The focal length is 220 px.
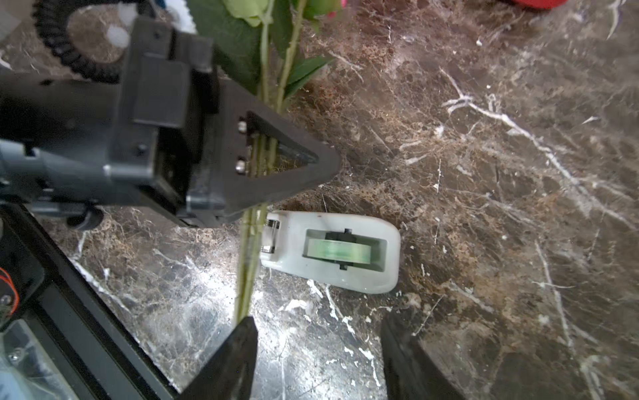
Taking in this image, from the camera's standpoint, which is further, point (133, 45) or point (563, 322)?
point (563, 322)

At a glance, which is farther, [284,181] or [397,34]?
[397,34]

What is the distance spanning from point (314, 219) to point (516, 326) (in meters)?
0.194

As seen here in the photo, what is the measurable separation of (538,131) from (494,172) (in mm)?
66

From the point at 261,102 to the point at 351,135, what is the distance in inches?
5.48

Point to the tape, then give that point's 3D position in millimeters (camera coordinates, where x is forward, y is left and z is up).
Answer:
(332, 253), at (167, -11, -38)

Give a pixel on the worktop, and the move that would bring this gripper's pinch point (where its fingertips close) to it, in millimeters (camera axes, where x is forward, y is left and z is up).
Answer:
(518, 173), offset (128, -200, 75)

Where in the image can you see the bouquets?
(251, 256)

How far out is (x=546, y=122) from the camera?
23.4 cm

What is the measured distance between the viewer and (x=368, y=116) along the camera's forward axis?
9.92 inches

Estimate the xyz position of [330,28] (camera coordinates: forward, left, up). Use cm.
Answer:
(28.7, -1.6, 20.3)

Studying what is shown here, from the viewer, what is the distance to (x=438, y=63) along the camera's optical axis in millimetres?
262

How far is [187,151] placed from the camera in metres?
0.094

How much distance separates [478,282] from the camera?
20.3 cm

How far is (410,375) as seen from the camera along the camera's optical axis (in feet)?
0.218

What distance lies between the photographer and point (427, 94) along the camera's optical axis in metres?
0.253

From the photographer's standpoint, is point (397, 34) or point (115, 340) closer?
point (115, 340)

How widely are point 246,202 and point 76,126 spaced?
70 millimetres

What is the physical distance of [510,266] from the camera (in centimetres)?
20.4

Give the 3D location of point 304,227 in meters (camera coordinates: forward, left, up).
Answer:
(0.195, 0.012, -0.023)
